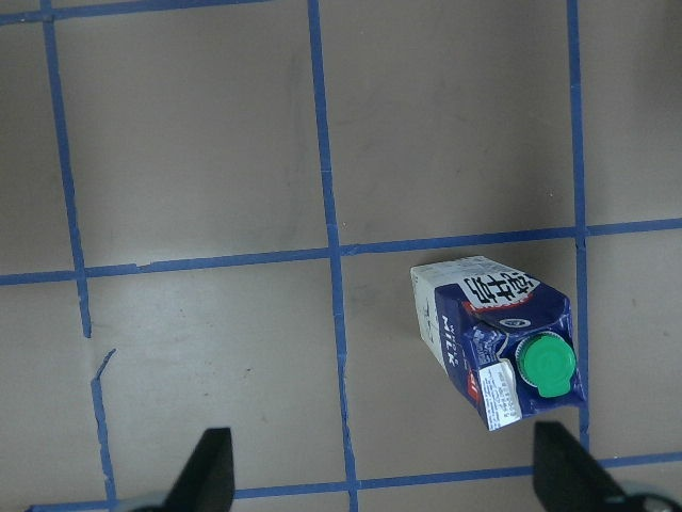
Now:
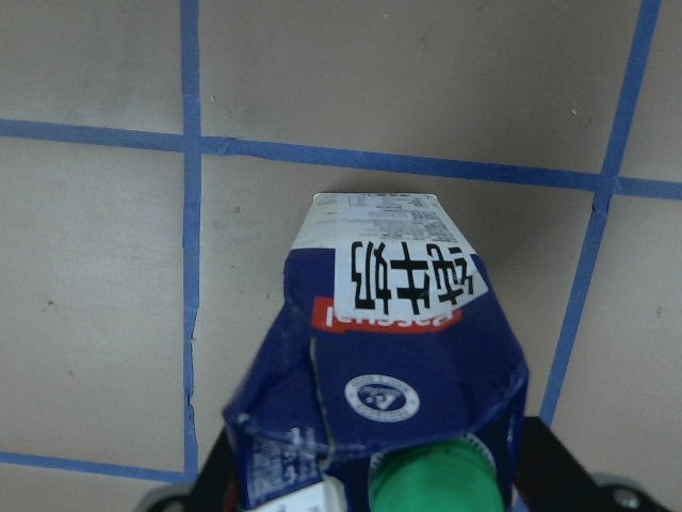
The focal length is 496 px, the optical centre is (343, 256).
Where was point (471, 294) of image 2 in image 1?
[533, 287]
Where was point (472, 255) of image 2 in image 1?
[524, 274]
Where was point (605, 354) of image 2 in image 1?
[609, 336]
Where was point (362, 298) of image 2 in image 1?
[482, 299]
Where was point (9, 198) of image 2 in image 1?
[222, 305]
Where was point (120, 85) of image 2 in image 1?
[290, 226]
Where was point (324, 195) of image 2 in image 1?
[419, 267]
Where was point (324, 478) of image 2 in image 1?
[499, 360]
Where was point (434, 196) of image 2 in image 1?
[483, 256]
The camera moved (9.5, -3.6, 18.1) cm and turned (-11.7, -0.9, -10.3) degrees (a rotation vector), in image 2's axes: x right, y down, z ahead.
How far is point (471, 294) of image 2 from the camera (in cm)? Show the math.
In image 1: (533, 287)
Lens distortion: small
Without the rotation = (533, 287) rotated by (11.7, 0.9, 10.3) degrees = (543, 220)
Disparity in y = 220 - 294 = -74 px
Pixels from centre = 220 - 256 = -36 px
Depth = (focal length * move down - pixels from centre * move ahead) / disparity = (496 * (-3.6) - (-36) * 18.1) / (-74) = (-1785.6 - (-651.6)) / (-74) = -1134 / (-74) = 15.3 cm
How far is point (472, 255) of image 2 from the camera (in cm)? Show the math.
In image 1: (524, 274)
Lens distortion: small
Without the rotation = (524, 274) rotated by (11.7, 0.9, 10.3) degrees = (537, 206)
Disparity in x = 537 - 472 = 65 px
Pixels from centre = 537 - 343 = 194 px
Depth = (focal length * move right - pixels from centre * move ahead) / disparity = (496 * 9.5 - 194 * 18.1) / 65 = (4712 - 3511.4) / 65 = 1200.6 / 65 = 18.5 cm
